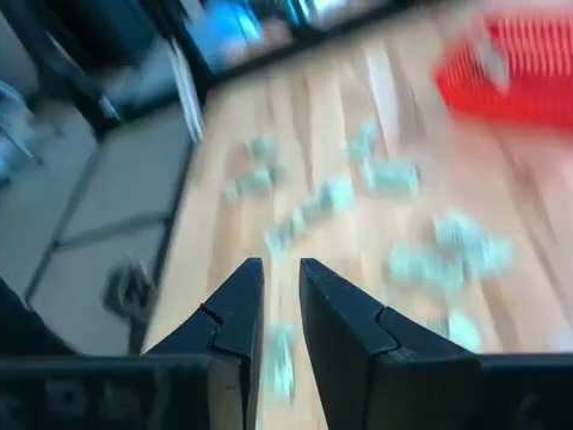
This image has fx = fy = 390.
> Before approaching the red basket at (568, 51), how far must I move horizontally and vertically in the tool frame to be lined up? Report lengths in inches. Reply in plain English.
To center the red basket at (568, 51) on the tool axis, the gripper moves 11.7 in right and 2.8 in up.
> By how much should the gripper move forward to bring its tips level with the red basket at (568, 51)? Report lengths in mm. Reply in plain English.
Only counting the approach direction, the red basket at (568, 51) is forward of the fingertip plane by 311 mm.
